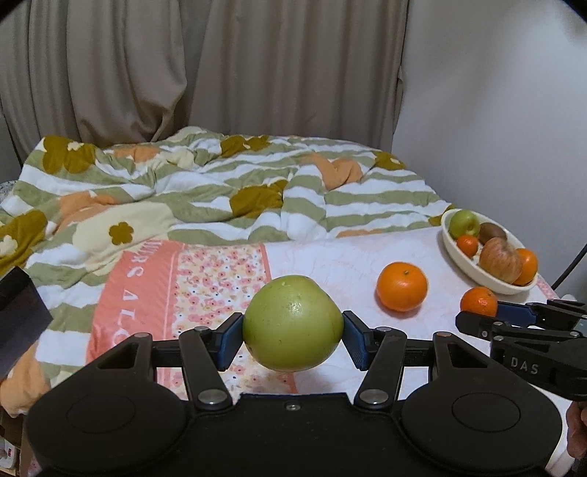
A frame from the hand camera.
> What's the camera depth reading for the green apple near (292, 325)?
124 mm
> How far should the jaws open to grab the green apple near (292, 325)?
49 mm
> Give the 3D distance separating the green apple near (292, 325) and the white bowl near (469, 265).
309 mm
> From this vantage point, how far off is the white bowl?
318 mm
